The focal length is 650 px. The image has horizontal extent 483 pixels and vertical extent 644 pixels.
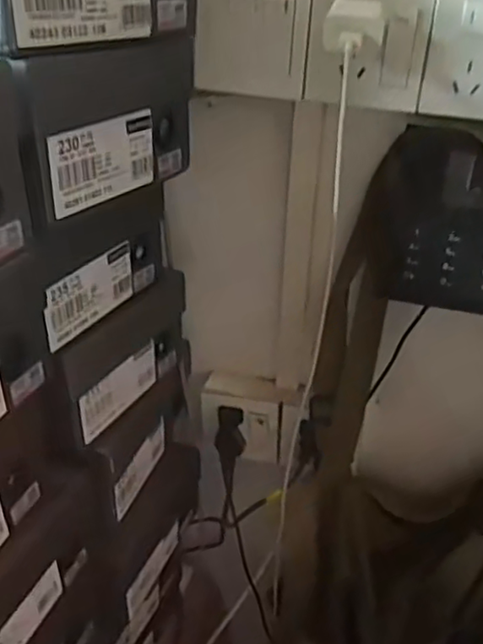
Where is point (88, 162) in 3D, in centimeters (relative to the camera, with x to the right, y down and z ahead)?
(-9.3, -9.6, 40.6)

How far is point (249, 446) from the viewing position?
69.0 cm

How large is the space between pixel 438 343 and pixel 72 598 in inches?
16.52

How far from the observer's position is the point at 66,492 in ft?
1.604

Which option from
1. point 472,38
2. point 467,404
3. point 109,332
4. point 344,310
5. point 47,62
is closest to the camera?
point 47,62

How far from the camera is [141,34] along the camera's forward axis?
1.329 feet

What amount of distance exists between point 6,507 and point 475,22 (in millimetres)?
447

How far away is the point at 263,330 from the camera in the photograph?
658 mm

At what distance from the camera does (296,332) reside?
642 millimetres

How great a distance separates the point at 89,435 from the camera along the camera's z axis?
0.506m

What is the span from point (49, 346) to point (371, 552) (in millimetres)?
432

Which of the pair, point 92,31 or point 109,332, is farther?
point 109,332

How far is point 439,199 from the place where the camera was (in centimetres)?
48.4

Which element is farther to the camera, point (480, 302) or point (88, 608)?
point (88, 608)

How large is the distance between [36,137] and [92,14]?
0.240 ft

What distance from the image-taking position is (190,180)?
59.9 cm

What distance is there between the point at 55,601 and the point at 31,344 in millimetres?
211

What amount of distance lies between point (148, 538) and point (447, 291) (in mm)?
345

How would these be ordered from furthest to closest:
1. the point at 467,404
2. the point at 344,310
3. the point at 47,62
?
the point at 467,404 → the point at 344,310 → the point at 47,62

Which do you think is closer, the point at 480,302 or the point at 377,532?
the point at 480,302

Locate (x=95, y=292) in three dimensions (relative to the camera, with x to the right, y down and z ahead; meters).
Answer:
(-0.105, -0.021, 0.476)

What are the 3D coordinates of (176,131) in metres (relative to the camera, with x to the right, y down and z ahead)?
(-0.046, -0.137, 0.483)

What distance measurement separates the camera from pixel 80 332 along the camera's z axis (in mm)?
469
